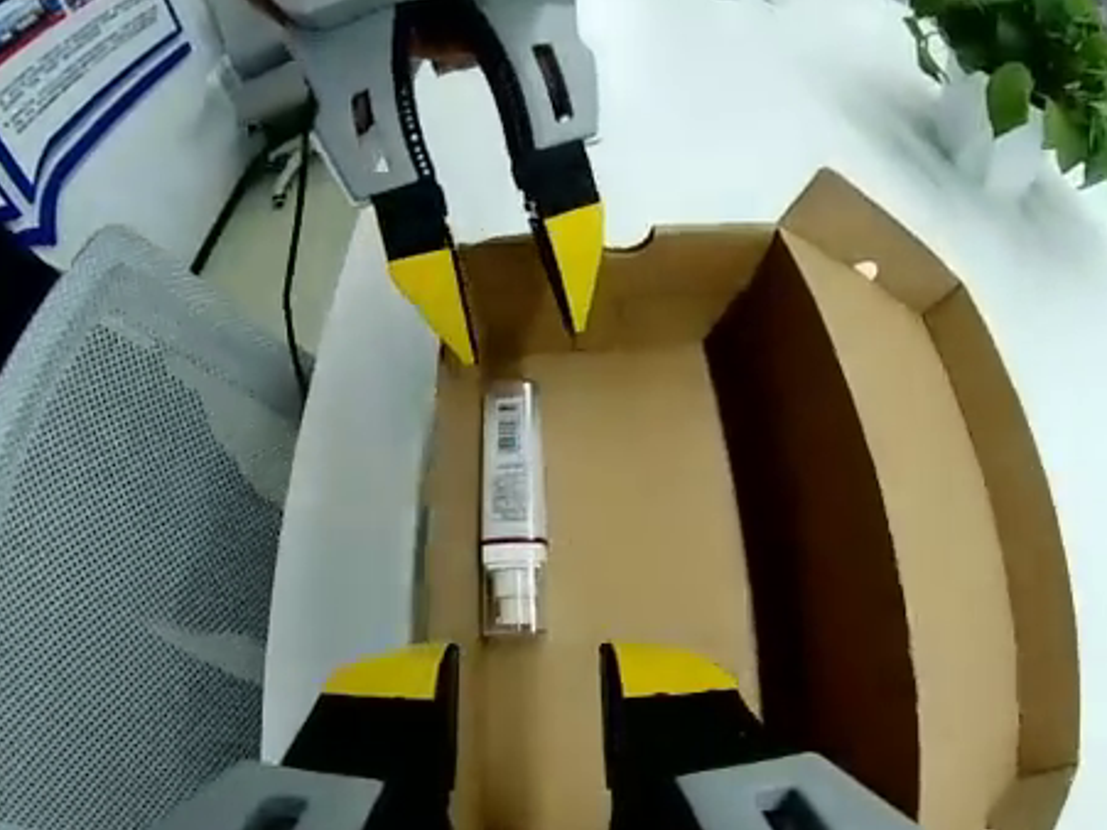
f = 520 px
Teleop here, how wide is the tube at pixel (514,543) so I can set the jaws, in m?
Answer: 0.026 meters
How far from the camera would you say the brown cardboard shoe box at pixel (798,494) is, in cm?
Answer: 19.9 centimeters
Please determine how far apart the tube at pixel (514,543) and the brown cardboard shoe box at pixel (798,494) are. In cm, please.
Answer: 12.4 centimeters
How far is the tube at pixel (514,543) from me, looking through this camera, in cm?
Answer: 21.2 centimeters
